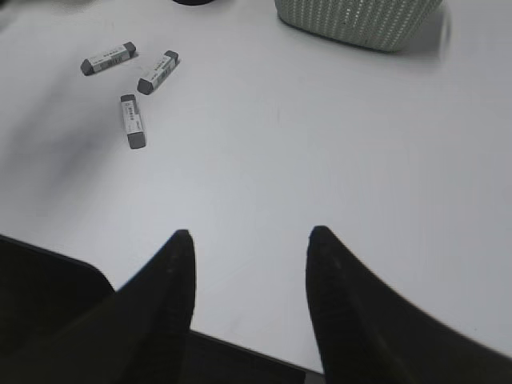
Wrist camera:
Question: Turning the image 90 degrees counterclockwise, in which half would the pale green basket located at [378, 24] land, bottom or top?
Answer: Top.

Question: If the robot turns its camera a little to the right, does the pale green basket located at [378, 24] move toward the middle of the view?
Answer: Yes.

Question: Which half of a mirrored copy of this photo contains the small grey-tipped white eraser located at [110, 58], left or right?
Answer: Right.

